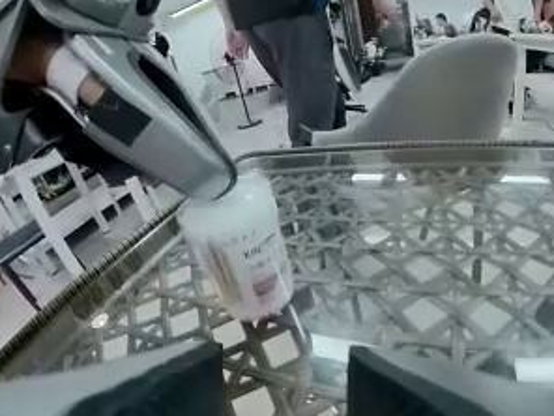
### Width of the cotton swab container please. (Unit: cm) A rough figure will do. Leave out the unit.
5

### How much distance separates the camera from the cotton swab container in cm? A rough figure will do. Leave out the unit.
15

